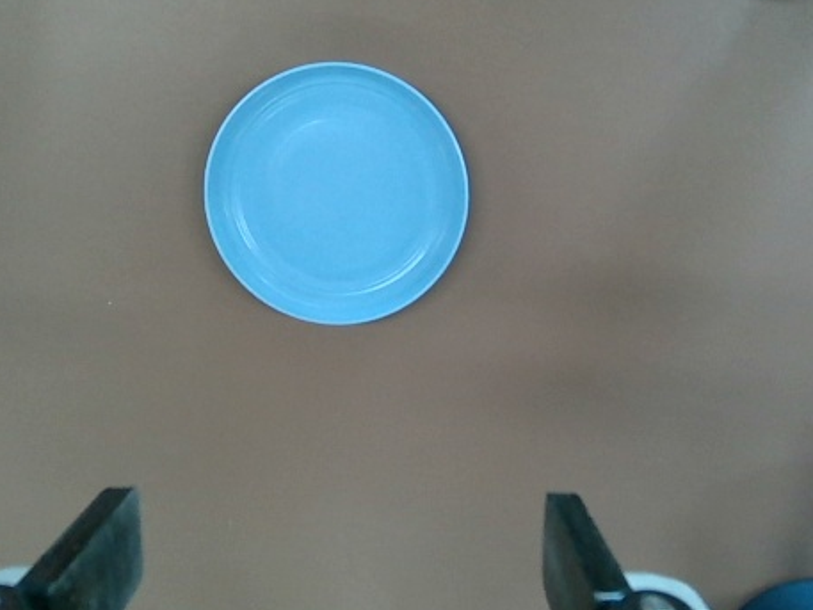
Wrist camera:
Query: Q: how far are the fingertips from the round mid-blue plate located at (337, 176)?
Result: 392 mm
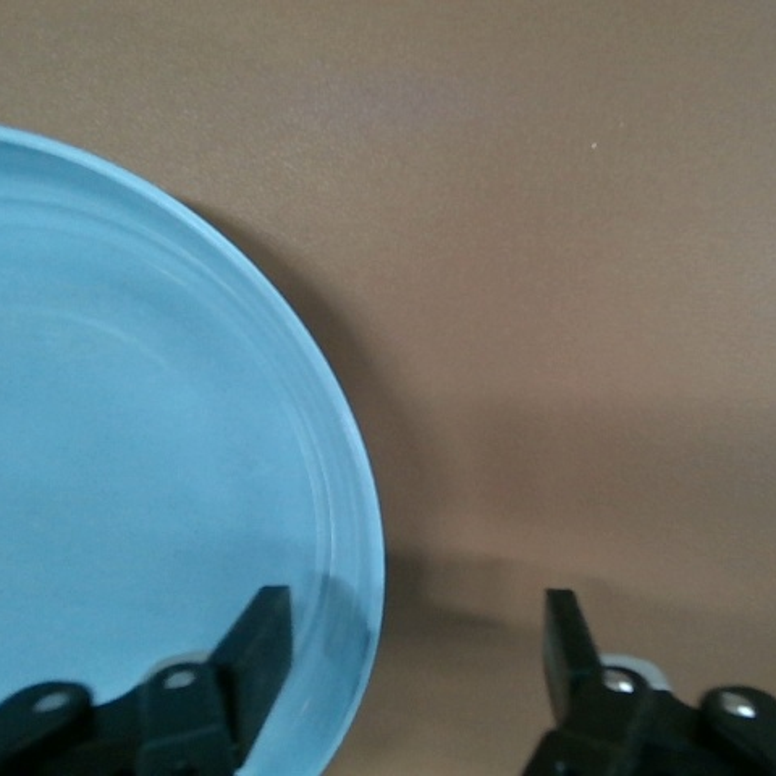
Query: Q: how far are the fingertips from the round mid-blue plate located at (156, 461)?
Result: 81 mm
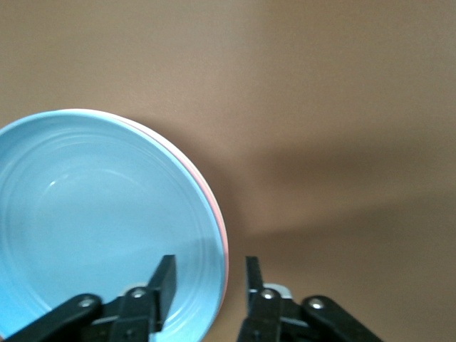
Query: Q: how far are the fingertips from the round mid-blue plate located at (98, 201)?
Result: 112 mm
